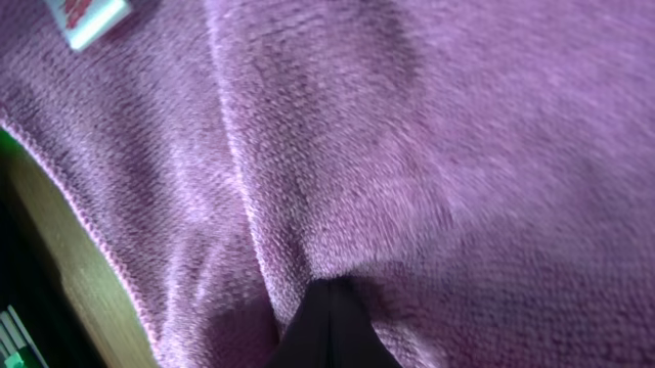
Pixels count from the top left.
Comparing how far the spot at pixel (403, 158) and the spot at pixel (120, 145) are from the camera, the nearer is the spot at pixel (403, 158).
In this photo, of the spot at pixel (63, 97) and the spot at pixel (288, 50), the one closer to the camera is the spot at pixel (288, 50).
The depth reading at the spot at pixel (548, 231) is 7.1 centimetres.
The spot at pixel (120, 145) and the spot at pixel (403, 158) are 9.7 centimetres apart.
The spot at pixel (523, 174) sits 7.0 centimetres from the camera.
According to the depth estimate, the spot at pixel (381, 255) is 8.5 centimetres from the camera.
